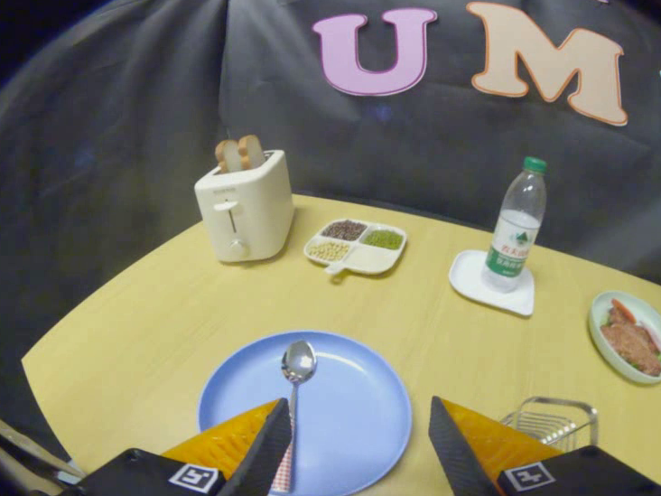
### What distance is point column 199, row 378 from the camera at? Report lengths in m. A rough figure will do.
0.30 m

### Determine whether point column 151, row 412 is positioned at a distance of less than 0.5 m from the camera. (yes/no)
Yes

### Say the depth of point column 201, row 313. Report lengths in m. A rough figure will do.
0.41 m

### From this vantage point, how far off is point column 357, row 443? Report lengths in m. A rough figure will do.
0.21 m

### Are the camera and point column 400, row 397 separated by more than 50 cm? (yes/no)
No

